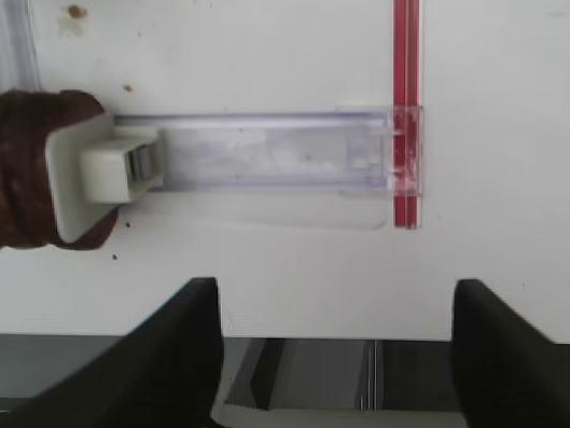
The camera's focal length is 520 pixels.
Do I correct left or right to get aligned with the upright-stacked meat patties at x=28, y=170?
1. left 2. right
1.
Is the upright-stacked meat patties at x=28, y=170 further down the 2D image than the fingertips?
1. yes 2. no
2.
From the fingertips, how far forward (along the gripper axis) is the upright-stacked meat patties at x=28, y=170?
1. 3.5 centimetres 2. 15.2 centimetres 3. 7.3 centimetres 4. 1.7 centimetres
3.
